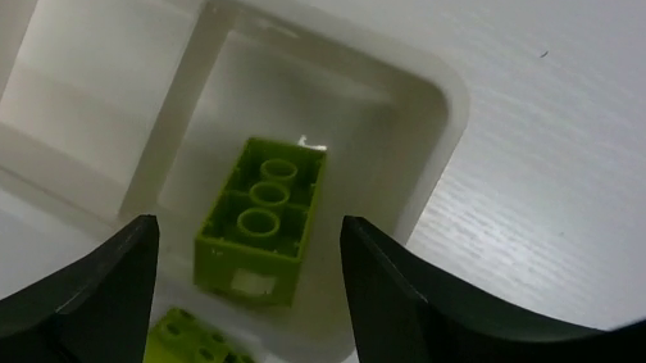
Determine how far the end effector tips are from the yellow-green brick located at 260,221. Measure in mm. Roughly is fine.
I'd put it at 12mm.
